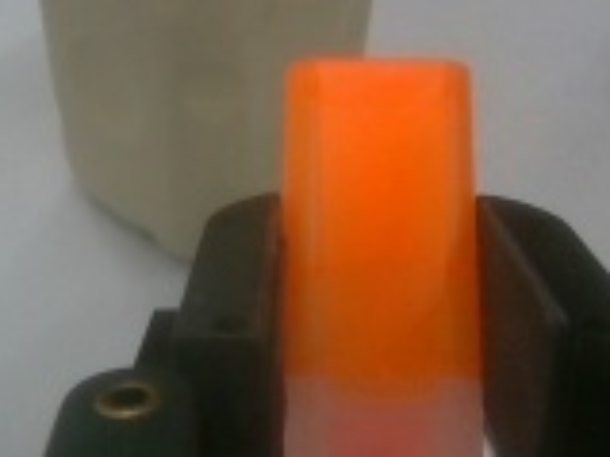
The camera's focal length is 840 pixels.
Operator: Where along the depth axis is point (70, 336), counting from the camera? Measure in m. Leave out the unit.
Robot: 0.256
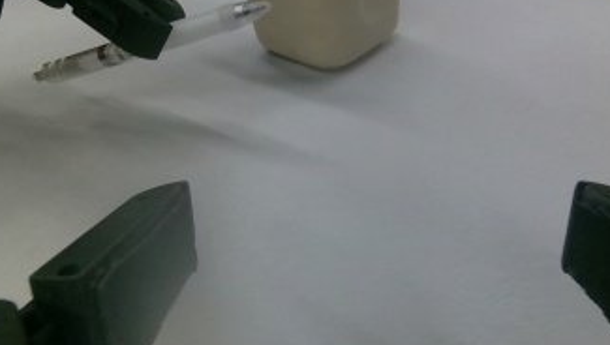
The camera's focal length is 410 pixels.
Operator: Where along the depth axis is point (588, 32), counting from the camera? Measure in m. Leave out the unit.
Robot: 0.255
